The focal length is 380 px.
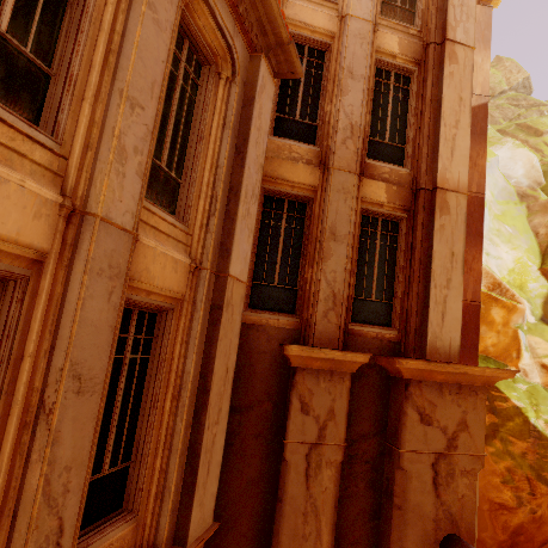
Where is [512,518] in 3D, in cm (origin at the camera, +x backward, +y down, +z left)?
(-1104, 772, -754)

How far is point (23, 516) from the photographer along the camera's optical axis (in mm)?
3252

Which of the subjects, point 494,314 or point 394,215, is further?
point 494,314

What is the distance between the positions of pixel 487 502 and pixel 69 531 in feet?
41.8

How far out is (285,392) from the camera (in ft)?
24.9

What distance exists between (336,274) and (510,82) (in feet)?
126

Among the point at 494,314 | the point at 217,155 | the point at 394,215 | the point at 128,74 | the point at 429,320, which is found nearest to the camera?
the point at 128,74

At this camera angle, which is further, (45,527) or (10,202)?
(45,527)

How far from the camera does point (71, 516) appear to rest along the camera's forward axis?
368cm

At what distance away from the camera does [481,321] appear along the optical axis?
1530 cm

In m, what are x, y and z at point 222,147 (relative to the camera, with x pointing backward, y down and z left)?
(-6.12, -1.96, 0.75)

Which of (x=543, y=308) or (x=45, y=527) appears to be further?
(x=543, y=308)

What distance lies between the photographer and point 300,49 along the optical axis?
30.0 feet

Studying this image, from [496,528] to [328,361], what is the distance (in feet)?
31.0

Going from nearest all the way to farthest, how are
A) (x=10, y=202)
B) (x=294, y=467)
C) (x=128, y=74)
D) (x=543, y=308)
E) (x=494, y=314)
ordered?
(x=10, y=202) < (x=128, y=74) < (x=294, y=467) < (x=494, y=314) < (x=543, y=308)

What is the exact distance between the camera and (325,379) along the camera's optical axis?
24.1 feet

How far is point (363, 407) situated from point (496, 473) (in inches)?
306

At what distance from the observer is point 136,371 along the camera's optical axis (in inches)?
202

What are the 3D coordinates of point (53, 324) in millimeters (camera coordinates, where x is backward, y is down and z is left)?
(-3496, 434, 1852)

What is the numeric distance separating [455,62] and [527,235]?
1409 centimetres

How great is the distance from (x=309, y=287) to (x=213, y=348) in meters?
2.82

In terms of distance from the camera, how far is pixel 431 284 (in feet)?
26.1

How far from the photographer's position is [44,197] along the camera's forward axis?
3.42 m
